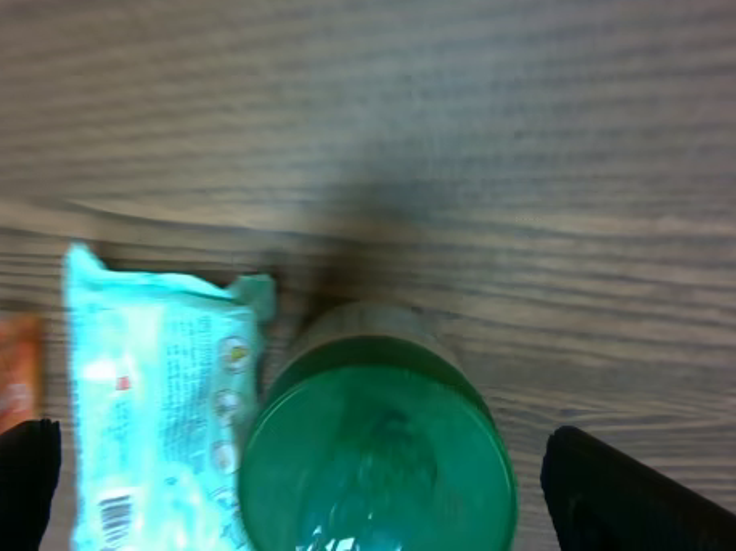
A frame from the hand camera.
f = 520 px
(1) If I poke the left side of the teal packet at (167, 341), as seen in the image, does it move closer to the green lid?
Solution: yes
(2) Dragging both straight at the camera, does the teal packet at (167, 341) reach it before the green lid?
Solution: no
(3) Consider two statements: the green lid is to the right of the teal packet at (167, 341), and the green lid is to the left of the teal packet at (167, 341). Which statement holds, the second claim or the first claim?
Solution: the first claim
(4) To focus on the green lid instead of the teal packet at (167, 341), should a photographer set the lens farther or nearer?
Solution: nearer
